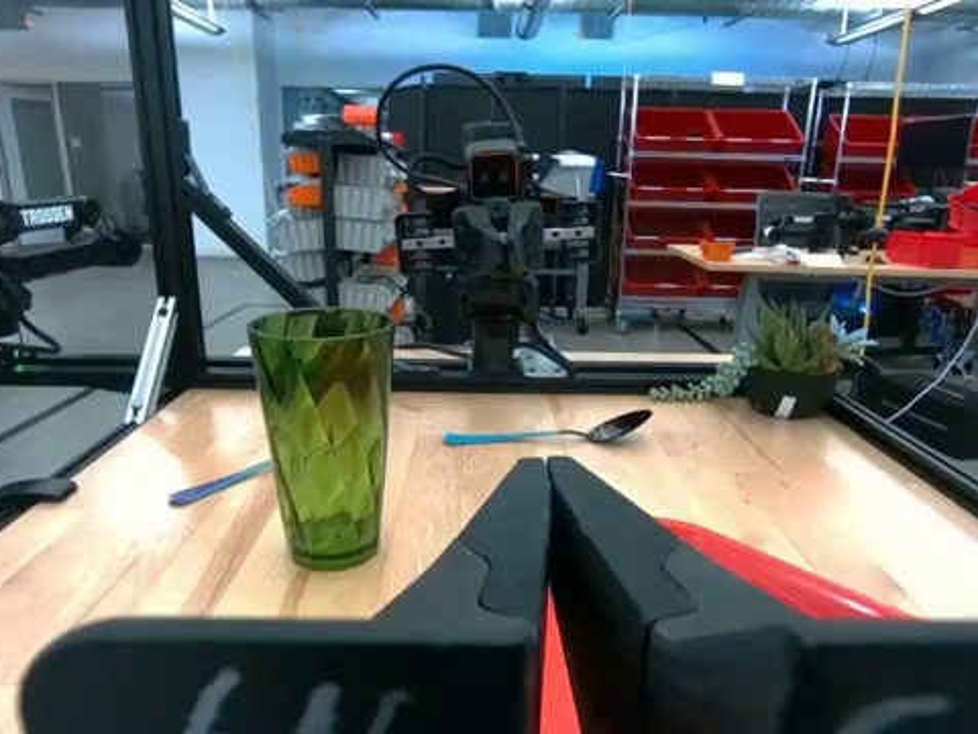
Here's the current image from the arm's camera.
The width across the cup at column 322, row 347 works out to 69 millimetres.
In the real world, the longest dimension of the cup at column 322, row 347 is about 167 millimetres.
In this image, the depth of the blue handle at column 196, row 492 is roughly 512 millimetres.
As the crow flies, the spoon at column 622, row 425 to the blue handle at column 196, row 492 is 376 millimetres.
